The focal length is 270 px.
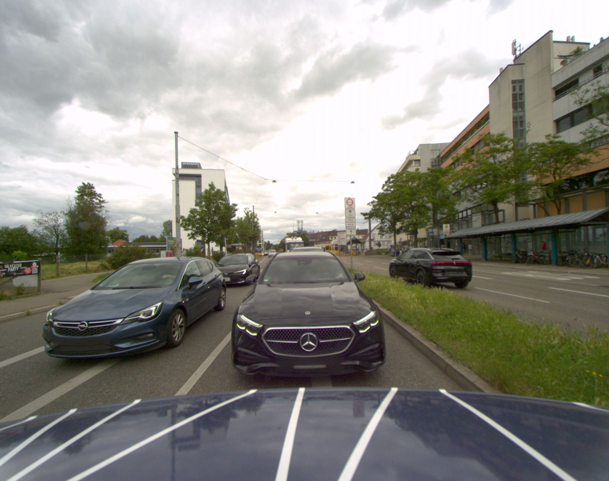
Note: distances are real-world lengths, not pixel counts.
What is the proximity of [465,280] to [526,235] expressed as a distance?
25.0m

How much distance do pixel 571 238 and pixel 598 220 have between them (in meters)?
11.8

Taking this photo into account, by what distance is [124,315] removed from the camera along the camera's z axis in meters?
3.86

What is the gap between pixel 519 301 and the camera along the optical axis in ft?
27.6

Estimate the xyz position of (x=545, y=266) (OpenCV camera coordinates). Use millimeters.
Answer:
(17803, 1948, 20379)

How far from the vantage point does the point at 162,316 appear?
409 centimetres

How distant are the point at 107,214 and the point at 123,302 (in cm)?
6169

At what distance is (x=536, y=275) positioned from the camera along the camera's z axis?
16519mm

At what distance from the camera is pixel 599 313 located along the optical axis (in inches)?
278

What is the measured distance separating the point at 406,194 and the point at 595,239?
1828 cm

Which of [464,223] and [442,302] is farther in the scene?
[464,223]

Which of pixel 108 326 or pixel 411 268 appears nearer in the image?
pixel 108 326

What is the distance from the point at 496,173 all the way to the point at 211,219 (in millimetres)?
29557

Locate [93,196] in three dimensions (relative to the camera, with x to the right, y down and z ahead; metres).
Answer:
(-40.20, -8.24, 52.22)

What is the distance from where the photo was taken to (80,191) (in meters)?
50.2

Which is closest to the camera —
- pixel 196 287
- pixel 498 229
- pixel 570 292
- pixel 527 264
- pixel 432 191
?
pixel 196 287

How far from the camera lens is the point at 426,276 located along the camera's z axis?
1008 cm

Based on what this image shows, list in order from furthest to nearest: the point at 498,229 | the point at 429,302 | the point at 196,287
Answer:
the point at 498,229 > the point at 429,302 > the point at 196,287

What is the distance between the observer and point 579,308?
7562 mm

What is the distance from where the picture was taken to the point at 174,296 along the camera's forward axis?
184 inches

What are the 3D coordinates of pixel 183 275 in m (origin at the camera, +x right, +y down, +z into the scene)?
(-2.38, 0.70, 5.30)

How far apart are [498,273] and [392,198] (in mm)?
22224

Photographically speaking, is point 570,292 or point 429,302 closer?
point 429,302
